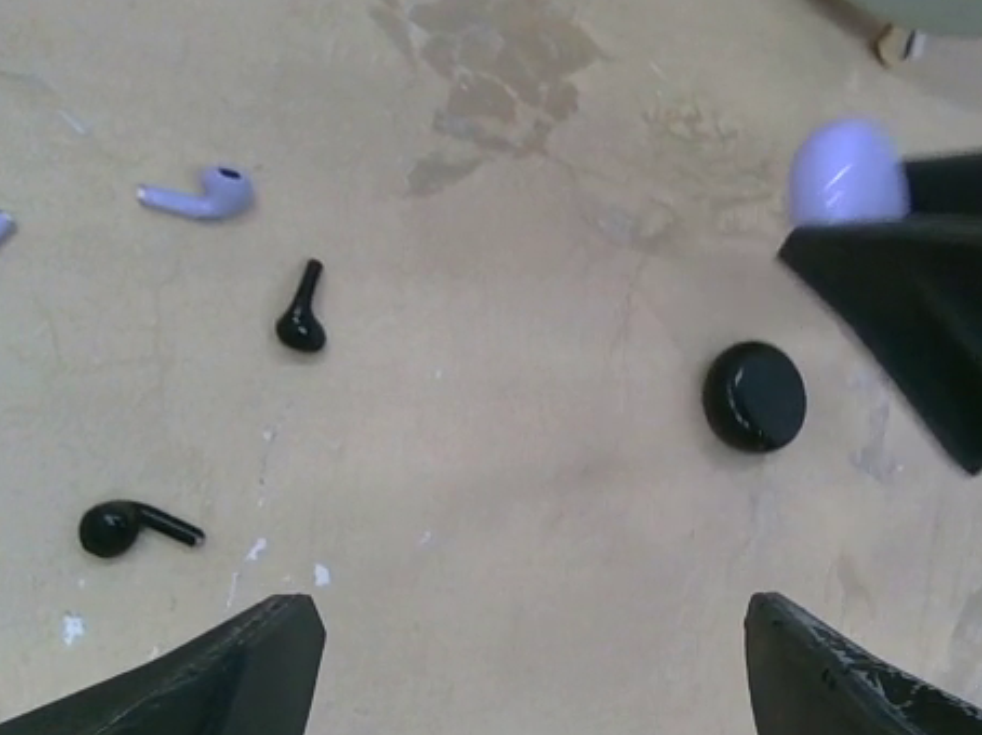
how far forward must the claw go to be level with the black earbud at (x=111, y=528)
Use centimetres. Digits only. 6.7
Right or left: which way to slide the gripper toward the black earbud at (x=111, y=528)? left
